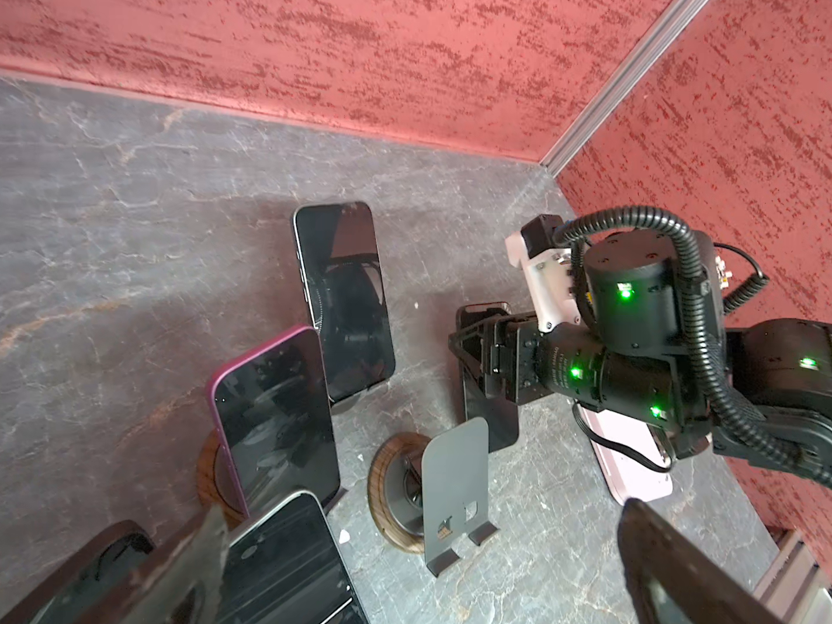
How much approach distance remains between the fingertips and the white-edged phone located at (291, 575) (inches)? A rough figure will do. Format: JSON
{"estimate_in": 2}

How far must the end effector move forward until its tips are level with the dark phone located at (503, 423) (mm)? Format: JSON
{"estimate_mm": 247}

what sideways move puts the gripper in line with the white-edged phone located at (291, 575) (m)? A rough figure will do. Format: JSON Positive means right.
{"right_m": -0.06}

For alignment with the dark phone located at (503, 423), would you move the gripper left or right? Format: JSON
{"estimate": "right"}

